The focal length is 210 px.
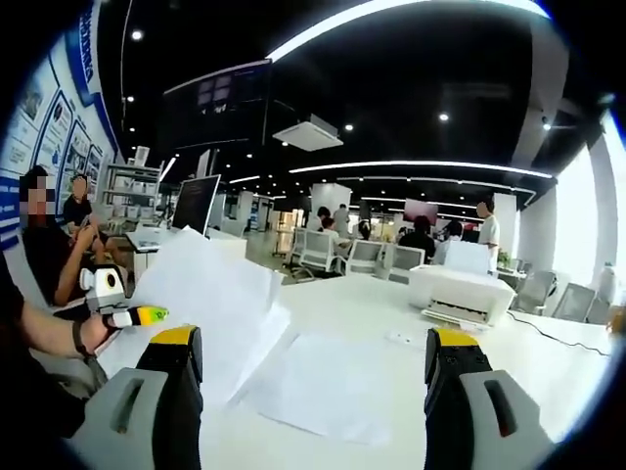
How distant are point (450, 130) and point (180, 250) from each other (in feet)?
12.543

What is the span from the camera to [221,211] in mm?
3621

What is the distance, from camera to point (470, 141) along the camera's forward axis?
2563 millimetres

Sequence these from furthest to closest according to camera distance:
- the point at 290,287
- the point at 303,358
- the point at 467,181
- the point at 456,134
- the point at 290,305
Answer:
1. the point at 467,181
2. the point at 456,134
3. the point at 290,287
4. the point at 290,305
5. the point at 303,358

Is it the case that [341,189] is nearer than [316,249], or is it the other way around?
[316,249]

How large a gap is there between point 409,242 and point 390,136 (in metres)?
2.122

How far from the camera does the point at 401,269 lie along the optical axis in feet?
7.848

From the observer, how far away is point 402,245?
250.4 cm

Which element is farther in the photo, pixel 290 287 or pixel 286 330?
pixel 290 287

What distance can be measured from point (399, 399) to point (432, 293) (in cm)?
51.2

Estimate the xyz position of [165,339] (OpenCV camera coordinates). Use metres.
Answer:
(-0.075, 0.052, 0.075)

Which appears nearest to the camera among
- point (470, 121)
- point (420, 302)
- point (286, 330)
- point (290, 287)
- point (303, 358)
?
point (303, 358)

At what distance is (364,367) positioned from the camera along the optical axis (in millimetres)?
330

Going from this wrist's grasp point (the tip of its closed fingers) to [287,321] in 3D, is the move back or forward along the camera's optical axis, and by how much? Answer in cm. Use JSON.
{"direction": "forward", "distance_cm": 13.6}

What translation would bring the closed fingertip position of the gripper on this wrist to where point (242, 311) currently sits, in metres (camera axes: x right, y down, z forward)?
(-0.106, 0.043, 0.122)

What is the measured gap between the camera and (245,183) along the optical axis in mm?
5199

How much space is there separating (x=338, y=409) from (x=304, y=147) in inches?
157.01

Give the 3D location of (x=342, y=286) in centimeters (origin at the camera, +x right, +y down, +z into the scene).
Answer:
(13.3, 22.1, 91.2)

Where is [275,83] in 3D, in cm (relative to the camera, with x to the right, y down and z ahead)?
(-53.1, -214.2, 225.0)

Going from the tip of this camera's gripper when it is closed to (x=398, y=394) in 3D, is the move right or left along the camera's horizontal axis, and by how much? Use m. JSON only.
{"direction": "right", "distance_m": 0.130}

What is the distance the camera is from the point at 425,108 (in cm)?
224.0

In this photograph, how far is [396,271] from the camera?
7.958ft

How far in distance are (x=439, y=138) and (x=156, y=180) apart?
5818mm

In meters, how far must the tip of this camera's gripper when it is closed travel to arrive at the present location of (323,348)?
0.322

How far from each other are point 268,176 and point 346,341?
5.247 metres

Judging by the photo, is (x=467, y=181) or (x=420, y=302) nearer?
(x=420, y=302)

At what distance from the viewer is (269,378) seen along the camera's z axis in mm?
274
